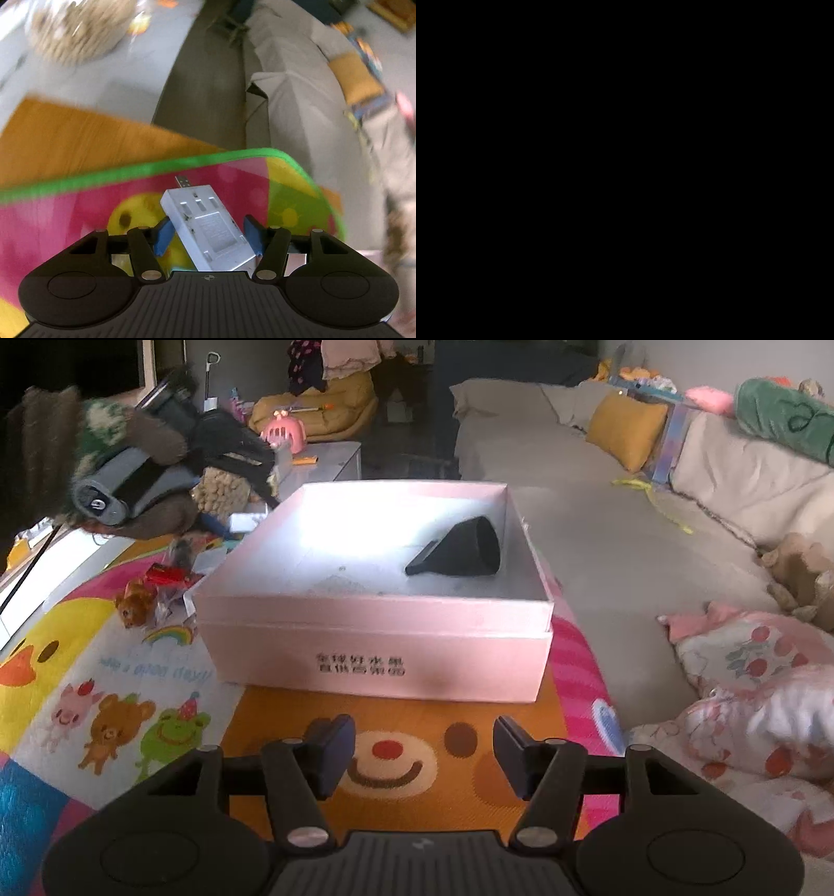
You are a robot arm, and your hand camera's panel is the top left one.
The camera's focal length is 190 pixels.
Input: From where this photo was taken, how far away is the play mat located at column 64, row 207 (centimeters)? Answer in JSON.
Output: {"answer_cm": 12.7}
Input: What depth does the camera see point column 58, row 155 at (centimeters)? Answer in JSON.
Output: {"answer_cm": 14.4}
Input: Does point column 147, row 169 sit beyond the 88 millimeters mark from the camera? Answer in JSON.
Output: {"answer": true}
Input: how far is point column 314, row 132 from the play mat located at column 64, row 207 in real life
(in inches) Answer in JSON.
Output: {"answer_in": 23.6}
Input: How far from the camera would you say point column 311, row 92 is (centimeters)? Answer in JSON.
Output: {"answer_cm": 64.4}
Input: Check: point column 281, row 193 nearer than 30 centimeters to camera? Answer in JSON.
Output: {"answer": true}
